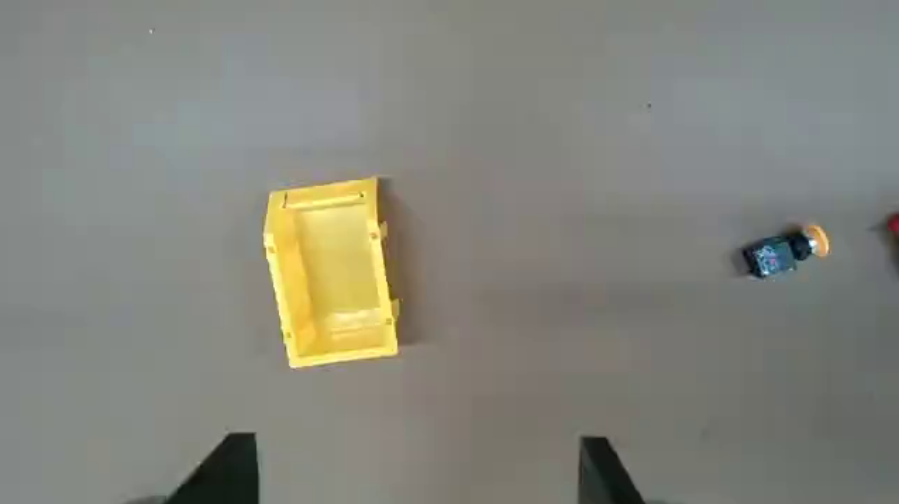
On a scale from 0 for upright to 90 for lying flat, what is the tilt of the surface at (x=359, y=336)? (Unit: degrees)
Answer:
9 deg
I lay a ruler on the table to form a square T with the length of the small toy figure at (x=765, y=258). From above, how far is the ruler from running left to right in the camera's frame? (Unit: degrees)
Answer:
75 deg
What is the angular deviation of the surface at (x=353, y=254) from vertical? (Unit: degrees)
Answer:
89 deg
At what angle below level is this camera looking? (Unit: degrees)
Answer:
80 deg
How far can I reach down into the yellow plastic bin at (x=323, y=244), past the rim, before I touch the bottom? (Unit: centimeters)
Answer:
7 centimeters
